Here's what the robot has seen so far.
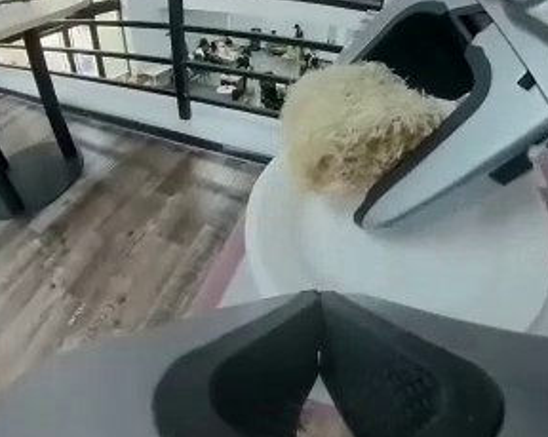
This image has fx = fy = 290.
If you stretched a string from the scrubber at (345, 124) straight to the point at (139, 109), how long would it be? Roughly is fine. approximately 1.7 m
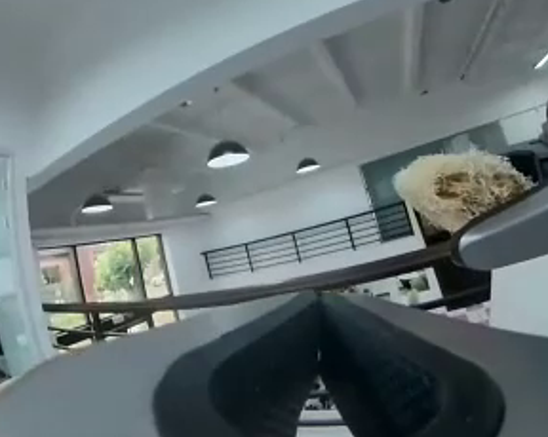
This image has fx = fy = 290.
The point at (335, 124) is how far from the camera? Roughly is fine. approximately 7.1 m
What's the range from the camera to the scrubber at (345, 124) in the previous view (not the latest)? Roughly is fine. approximately 0.1 m
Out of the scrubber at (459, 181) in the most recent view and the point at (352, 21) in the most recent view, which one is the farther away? the point at (352, 21) in the most recent view
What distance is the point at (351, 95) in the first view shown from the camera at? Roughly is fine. approximately 0.1 m
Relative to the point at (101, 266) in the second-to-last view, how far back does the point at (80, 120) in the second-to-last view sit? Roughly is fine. approximately 0.6 m
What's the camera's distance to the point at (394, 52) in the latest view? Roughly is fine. approximately 4.4 m
